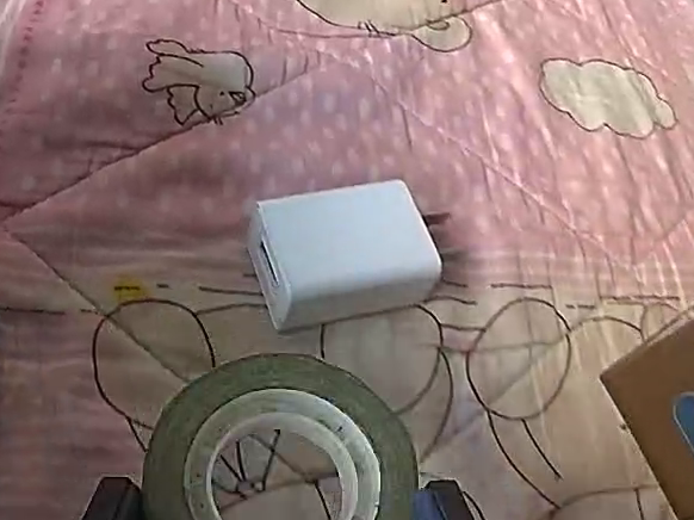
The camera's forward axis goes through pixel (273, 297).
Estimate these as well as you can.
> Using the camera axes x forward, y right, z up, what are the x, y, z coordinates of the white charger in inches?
(7.1, 0.7, 0.4)
